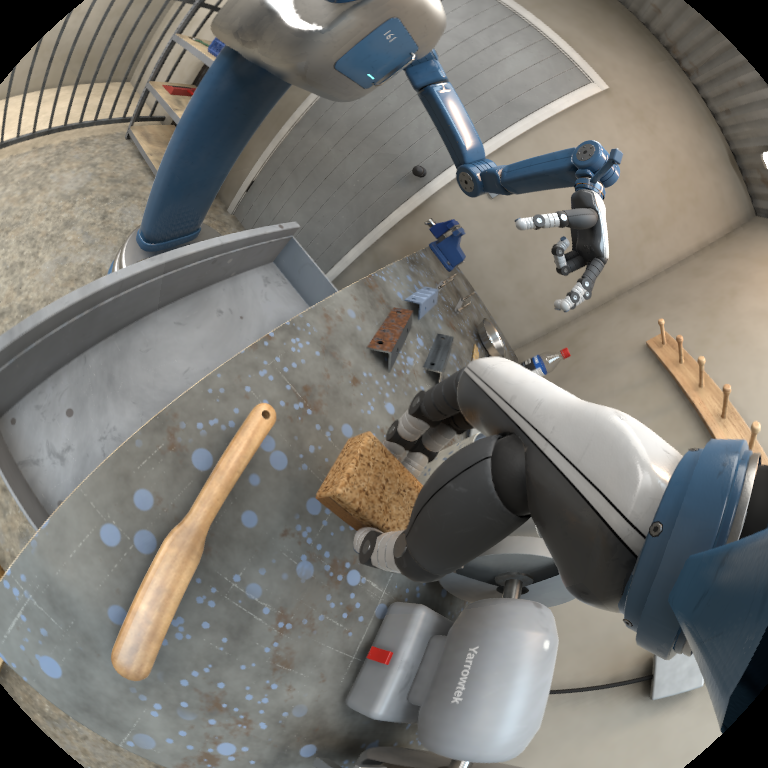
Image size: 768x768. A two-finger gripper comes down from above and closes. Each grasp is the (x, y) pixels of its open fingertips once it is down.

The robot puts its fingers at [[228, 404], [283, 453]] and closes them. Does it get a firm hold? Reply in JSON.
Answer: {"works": false, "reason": "off_balance"}

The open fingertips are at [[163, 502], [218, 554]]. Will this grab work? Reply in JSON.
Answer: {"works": true}

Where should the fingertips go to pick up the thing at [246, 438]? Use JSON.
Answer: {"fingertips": [[159, 515], [211, 550]]}

